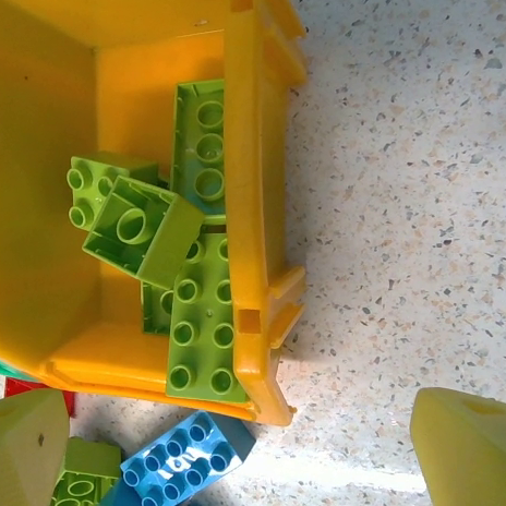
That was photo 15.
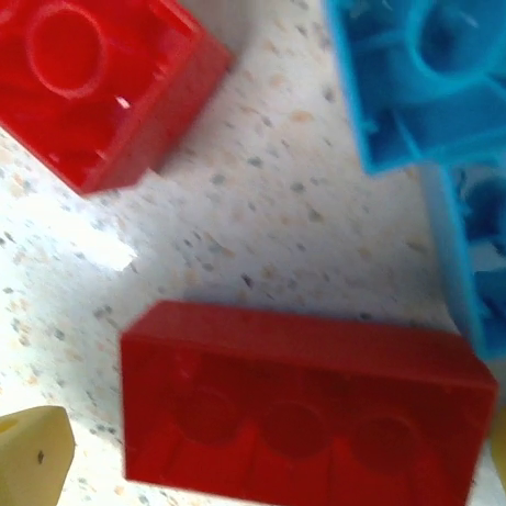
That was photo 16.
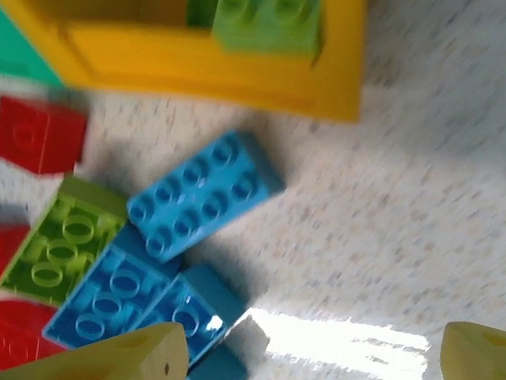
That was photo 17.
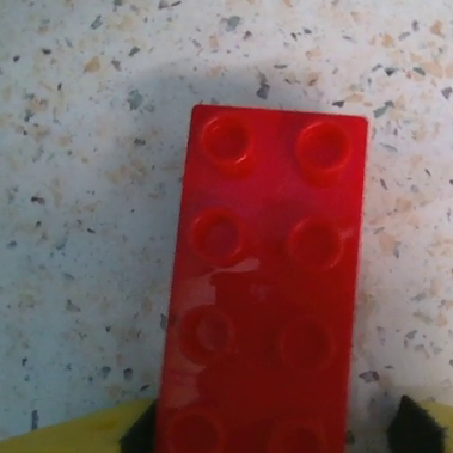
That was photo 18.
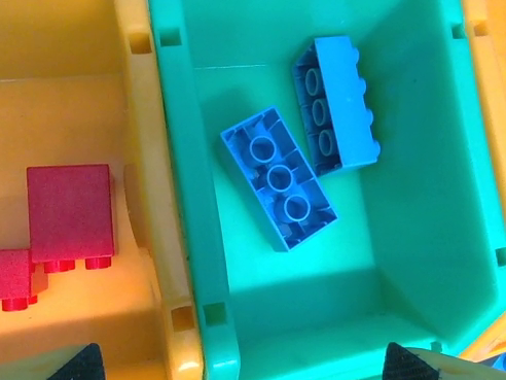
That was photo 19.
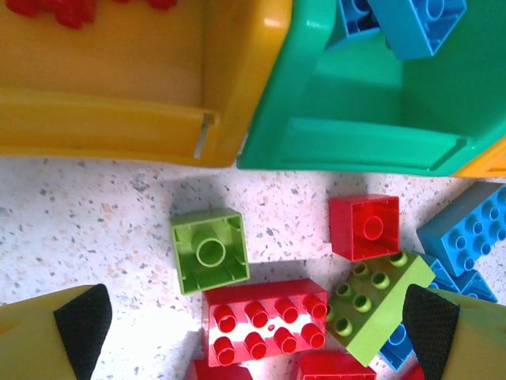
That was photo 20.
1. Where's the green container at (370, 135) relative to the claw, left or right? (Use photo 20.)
right
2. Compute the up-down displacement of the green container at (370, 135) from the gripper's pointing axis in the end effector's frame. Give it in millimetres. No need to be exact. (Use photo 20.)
up 33 mm
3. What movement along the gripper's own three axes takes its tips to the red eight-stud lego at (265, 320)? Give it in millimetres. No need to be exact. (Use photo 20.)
right 4 mm, then down 51 mm, then forward 36 mm
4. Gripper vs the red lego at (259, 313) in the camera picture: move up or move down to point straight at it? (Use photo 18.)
up
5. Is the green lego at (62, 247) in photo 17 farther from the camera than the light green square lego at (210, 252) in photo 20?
yes
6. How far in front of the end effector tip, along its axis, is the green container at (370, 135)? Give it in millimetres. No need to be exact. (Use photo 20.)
approximately 63 mm
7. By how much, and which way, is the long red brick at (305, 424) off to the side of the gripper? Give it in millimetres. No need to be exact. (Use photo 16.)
right 4 mm
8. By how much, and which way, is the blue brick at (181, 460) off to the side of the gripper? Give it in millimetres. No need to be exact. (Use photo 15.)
left 26 mm
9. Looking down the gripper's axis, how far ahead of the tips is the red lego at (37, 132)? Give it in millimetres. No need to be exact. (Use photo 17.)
approximately 106 mm
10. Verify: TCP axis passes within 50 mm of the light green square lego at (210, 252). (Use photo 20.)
yes
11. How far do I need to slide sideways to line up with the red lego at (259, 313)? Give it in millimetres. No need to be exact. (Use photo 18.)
left 4 mm
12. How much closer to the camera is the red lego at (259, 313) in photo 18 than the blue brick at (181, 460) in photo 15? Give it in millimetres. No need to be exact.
128 mm
